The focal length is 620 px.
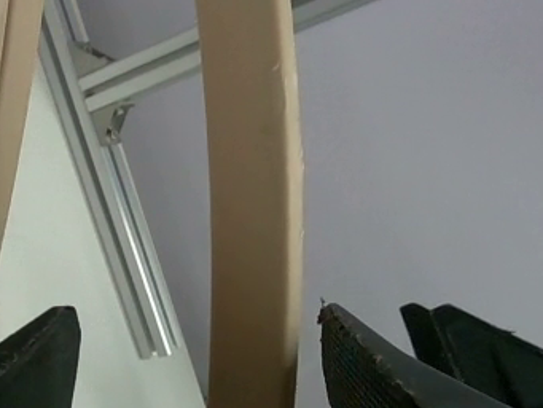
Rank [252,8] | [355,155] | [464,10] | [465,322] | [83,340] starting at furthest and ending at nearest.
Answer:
[355,155]
[464,10]
[83,340]
[465,322]
[252,8]

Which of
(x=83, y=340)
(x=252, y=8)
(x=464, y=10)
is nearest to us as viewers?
(x=252, y=8)

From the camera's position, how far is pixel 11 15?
100 mm

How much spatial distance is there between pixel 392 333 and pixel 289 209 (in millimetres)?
701

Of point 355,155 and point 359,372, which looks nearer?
point 359,372

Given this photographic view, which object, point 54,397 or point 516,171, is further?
point 516,171

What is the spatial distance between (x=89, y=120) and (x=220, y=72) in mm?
601

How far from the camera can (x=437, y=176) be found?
2.388ft

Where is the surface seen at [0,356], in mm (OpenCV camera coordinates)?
(-48, 27, 103)

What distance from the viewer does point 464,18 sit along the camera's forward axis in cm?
69.3

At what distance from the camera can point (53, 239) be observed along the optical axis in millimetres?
616

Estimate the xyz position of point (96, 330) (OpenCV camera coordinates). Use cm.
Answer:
(-18.7, 13.5, 64.2)

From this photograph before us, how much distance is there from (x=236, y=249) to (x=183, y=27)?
73.4cm

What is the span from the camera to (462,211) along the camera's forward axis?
2.380ft

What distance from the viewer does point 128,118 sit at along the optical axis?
839 mm

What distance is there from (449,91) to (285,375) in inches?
25.50

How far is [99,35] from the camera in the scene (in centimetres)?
83.1

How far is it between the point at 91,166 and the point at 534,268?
19.60 inches

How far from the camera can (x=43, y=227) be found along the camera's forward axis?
60.5 cm

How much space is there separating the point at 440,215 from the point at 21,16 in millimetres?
674

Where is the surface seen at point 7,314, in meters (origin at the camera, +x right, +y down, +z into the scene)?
(-0.238, 0.099, 0.530)

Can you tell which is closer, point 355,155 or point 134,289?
point 134,289

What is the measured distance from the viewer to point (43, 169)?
2.059 ft
